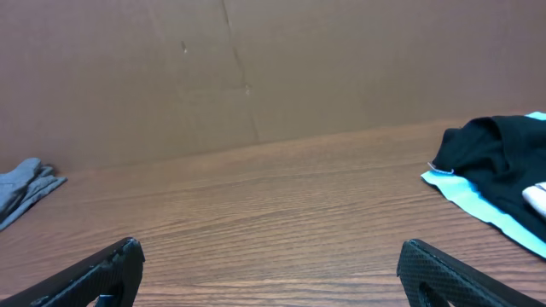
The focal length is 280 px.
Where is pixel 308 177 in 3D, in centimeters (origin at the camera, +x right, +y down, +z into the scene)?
(6.5, 4.4, 47.9)

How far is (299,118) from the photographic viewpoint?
610 mm

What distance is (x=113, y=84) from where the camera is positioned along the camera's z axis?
59.8 cm

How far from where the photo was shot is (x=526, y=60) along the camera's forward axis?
52.4 centimetres

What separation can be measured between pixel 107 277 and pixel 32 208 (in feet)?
2.257

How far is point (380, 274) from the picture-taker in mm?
286

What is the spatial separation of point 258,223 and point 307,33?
365mm

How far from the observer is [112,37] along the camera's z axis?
0.551m

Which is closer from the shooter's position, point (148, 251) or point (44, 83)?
point (148, 251)

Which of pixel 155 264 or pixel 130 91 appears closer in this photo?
pixel 155 264

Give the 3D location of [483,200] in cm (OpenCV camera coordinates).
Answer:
(26.4, 6.0, 34.0)

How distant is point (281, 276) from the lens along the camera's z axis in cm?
30.7

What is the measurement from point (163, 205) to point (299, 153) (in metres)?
0.276

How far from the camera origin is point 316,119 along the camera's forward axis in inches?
23.95

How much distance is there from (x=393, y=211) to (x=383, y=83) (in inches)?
11.99

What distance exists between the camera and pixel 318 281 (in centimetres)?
29.2
